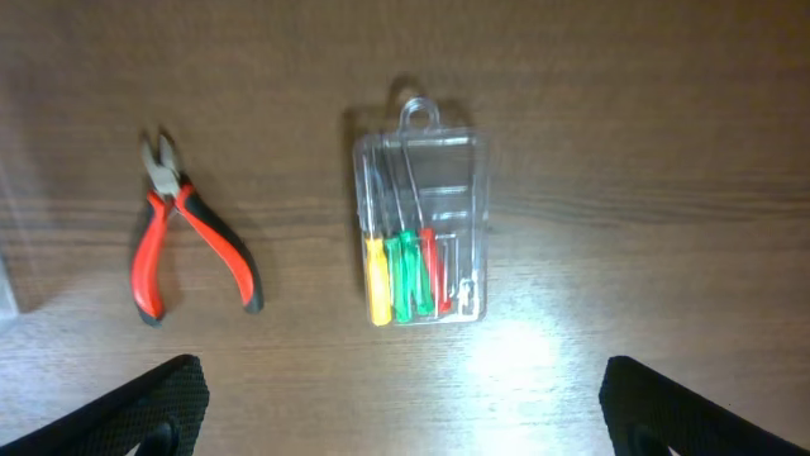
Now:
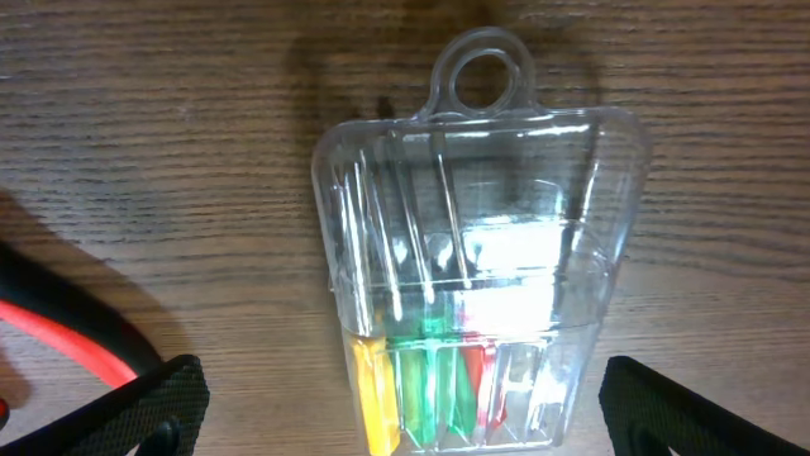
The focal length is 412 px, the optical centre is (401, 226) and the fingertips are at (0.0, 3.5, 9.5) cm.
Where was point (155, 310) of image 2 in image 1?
[263, 241]
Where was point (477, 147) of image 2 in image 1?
[422, 150]
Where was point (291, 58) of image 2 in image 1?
[343, 115]
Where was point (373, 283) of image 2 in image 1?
[376, 203]
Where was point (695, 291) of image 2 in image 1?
[545, 232]
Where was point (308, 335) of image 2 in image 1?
[340, 258]
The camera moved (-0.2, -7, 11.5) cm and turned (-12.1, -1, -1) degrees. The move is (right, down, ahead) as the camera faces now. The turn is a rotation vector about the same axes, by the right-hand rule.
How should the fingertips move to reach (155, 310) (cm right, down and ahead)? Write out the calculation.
Match in image 1: (263, 241)
Lens distortion: small
With the camera's turn undone = (263, 241) rotated by (12.1, 1, 1) degrees = (269, 151)
Parallax in y = 151 - 310 = -159 px
Pixels from centre = 151 - 226 = -75 px
Depth = (focal length * move down - pixels from centre * move ahead) / parallax = (412 * (-7) - (-75) * 11.5) / (-159) = (-2884 - (-862.5)) / (-159) = -2021.5 / (-159) = 12.7 cm
Right of the camera = (x - centre x) * depth / focal length = (155 - 401) * 12.7 / 412 = -7.6 cm
Down from the camera = (y - centre y) * depth / focal length = (310 - 226) * 12.7 / 412 = 2.6 cm
From the fingertips = (right, down, depth) - fingertips = (-7.6, 2.6, 12.7) - (0.0, 3.5, 9.5) = (-7.6, -0.9, 3.2) cm
Would the fingertips close on that exact spot? no
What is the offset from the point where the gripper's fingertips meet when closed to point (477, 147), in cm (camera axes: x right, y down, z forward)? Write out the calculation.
Match in image 1: (422, 150)
Lens distortion: small
With the camera's turn undone = (422, 150) rotated by (12.1, 1, 1) degrees = (433, 55)
Parallax in y = 55 - 147 = -92 px
Pixels from centre = 55 - 226 = -171 px
Depth = (focal length * move down - pixels from centre * move ahead) / parallax = (412 * (-7) - (-171) * 11.5) / (-92) = (-2884 - (-1966.5)) / (-92) = -917.5 / (-92) = 10.0 cm
Right of the camera = (x - centre x) * depth / focal length = (477 - 401) * 10.0 / 412 = 1.8 cm
Down from the camera = (y - centre y) * depth / focal length = (147 - 226) * 10.0 / 412 = -1.9 cm
From the fingertips = (right, down, depth) - fingertips = (1.8, -1.9, 10.0) - (0.0, 3.5, 9.5) = (1.8, -5.4, 0.5) cm
Would the fingertips close on that exact spot? no
